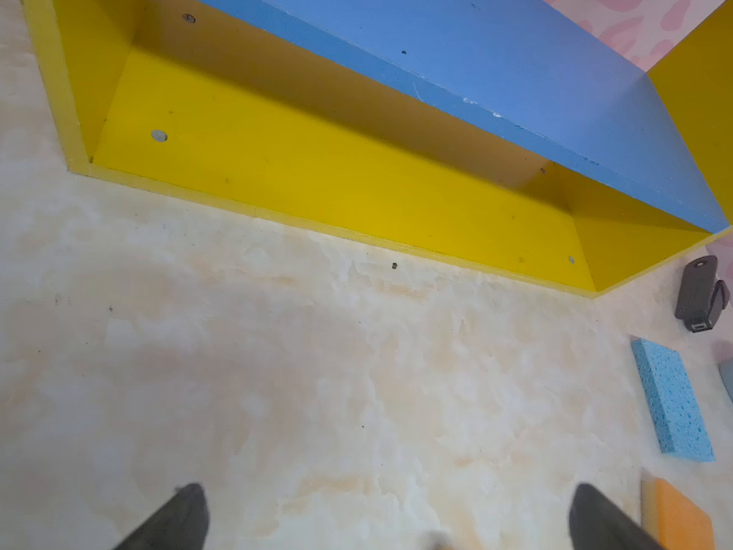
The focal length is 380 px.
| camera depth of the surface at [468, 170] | 41.6 centimetres |
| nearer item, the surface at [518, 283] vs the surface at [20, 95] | the surface at [20, 95] |
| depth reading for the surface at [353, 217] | 31.7 centimetres |
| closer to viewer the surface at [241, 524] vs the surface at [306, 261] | the surface at [241, 524] |
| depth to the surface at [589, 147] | 25.9 centimetres |
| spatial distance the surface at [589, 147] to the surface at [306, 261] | 21.9 centimetres |
